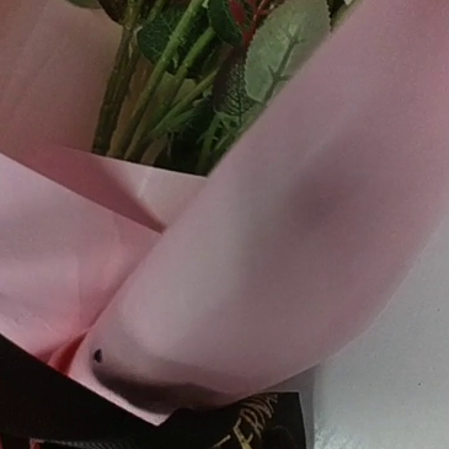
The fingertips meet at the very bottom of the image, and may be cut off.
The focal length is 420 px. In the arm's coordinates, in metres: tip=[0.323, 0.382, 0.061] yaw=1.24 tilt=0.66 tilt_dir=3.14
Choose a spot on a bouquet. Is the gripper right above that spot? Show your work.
Bouquet: at (174, 158)
Going straight down, the gripper lands at: (268, 443)
Offset right in the image ≈ -0.037 m
Offset up in the image ≈ 0.081 m
Image right, in the arm's axes = (cos(yaw), sin(yaw)) = (cos(1.24), sin(1.24)) = (0.325, 0.946)
Image up, in the arm's axes = (-sin(yaw), cos(yaw)) = (-0.946, 0.325)
Move = offset right × image right + offset up × image up = -0.037 × (0.325, 0.946) + 0.081 × (-0.946, 0.325) = (-0.089, -0.009) m
New position = tip + move = (0.323, 0.382) + (-0.089, -0.009) = (0.234, 0.373) m
Length of the move = √((-0.089)² + (-0.009)²) = 0.089 m
Lined up (within 0.02 m)? 0.089 ≥ 0.02, so no
